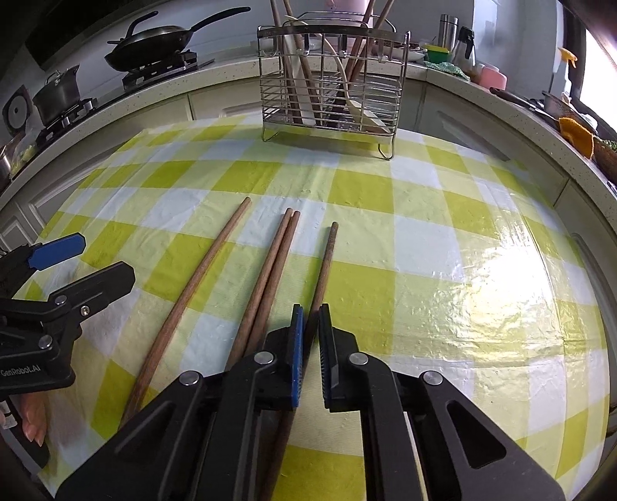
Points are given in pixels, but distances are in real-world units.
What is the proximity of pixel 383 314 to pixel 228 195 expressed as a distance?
6.51 inches

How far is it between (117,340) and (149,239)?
0.302ft

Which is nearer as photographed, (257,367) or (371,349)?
(257,367)

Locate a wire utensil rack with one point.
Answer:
(331, 80)

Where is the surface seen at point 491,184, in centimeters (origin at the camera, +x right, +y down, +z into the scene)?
(23.5, -9.0, 23.3)

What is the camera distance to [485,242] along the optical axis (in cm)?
17.0

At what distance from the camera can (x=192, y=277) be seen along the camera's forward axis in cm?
14.7

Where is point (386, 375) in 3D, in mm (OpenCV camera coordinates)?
(25, 40, 69)

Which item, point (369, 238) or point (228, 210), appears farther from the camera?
point (228, 210)

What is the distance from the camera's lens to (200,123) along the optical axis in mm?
349

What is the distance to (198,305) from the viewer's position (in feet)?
0.448

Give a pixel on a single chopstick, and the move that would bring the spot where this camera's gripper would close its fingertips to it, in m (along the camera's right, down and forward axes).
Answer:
(194, 279), offset (-0.078, -0.020, 0.016)

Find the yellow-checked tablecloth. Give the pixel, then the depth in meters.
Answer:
[385, 200], 0.199 meters

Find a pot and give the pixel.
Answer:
(58, 92)

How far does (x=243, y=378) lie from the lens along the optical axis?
0.068 meters

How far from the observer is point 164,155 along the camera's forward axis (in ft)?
0.904

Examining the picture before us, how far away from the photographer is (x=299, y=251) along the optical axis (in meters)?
0.164

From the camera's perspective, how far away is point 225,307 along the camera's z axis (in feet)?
0.448

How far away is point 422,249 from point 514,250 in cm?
11.0

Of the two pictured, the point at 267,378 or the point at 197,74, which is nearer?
the point at 267,378

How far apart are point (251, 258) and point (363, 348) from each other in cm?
9.3
